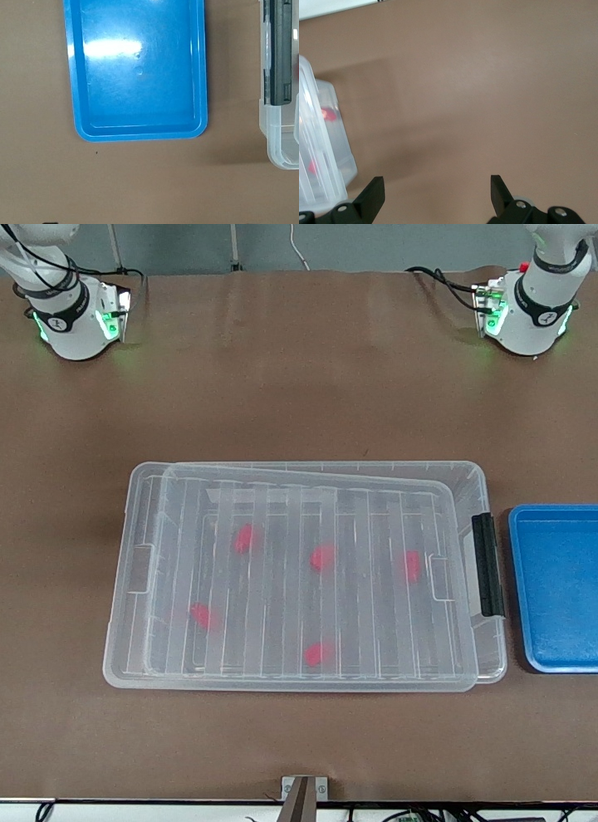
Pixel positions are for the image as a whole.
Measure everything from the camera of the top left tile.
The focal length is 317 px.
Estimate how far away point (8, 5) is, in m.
0.618
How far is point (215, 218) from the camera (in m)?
0.686
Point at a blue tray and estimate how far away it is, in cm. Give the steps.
Pixel: (81, 47)
Edges: (69, 57), (205, 48)
Size in the image = √((205 − 69)² + (57 − 48)²) = 136 px
Real size ≈ 26.1 cm
Depth = focal length × real size ÷ size in the image = 317 × 26.1 ÷ 136 = 60.8 cm
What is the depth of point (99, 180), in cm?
67.5
